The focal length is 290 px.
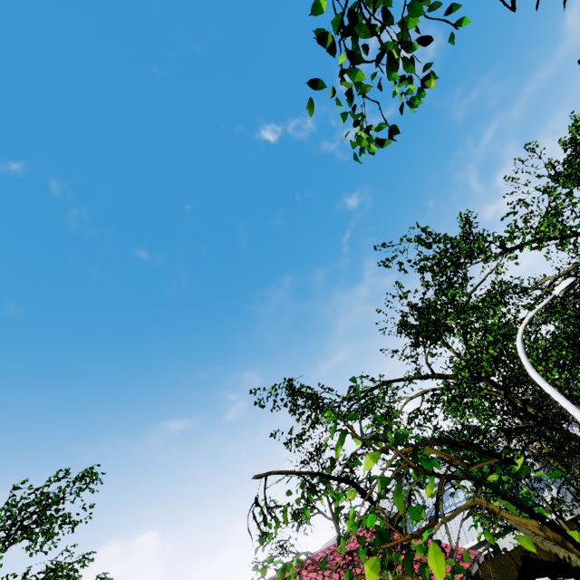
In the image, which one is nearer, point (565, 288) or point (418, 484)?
point (418, 484)

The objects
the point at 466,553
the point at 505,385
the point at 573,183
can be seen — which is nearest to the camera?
the point at 466,553

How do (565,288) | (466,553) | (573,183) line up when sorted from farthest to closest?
(573,183)
(565,288)
(466,553)

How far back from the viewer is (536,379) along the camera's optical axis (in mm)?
7398

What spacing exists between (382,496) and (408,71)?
425cm

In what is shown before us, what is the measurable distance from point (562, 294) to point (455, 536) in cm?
2447

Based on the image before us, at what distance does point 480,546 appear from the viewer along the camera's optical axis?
21.0 m

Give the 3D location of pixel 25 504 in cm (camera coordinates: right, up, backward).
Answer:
(-1340, -1087, -1471)

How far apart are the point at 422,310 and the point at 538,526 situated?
12.1 m

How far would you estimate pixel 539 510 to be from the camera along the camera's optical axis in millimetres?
2256

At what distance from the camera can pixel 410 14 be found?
194 centimetres

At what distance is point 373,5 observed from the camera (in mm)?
2020

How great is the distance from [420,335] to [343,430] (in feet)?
44.1

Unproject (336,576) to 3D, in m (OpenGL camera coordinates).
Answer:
(2.03, -12.50, -12.64)

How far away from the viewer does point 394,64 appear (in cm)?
186

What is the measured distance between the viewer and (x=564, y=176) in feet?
40.1

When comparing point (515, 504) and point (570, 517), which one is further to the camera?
point (570, 517)

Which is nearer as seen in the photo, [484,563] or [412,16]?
[412,16]

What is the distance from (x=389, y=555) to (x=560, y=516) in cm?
2389

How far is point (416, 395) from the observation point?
17031mm

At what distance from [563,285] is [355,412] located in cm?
1341

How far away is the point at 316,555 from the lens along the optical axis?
49.1ft

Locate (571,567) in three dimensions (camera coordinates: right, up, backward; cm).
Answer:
(1624, -1603, -1673)
